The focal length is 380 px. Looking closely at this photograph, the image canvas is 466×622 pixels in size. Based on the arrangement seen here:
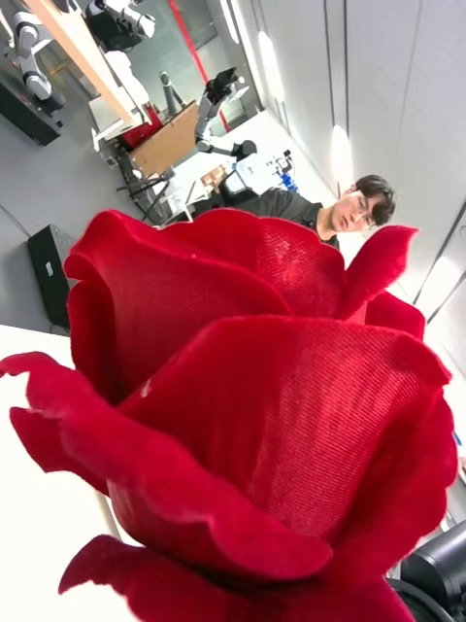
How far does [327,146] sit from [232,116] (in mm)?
1939

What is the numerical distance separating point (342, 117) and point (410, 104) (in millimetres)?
1399

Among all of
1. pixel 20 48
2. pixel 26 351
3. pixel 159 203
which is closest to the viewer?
pixel 26 351

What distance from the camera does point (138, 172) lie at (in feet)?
19.018

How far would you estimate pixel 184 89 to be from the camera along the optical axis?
19.870ft

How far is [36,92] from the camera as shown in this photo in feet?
9.377

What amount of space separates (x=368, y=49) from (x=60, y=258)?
3.576m

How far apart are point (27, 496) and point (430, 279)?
17.373 feet

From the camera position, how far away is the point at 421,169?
388.8 cm

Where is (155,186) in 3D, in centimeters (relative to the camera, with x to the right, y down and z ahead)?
(-114.6, -191.2, 580.4)

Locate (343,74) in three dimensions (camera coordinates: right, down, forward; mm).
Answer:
(1278, -2701, 4294)

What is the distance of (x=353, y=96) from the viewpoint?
14.186 feet

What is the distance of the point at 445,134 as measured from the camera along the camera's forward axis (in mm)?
3330

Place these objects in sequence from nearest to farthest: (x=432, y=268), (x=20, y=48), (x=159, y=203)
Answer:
(x=20, y=48) → (x=432, y=268) → (x=159, y=203)

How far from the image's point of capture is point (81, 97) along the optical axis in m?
5.555

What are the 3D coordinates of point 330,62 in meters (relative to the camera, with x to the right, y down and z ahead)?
(1.164, -2.908, 4.405)

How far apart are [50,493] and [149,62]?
259.23 inches

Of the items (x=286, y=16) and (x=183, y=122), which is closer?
(x=286, y=16)

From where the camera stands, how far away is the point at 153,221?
5287mm

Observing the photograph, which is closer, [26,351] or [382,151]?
[26,351]

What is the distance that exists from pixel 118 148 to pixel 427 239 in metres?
4.545

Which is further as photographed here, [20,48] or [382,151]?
[382,151]

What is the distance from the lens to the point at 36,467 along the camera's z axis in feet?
1.663
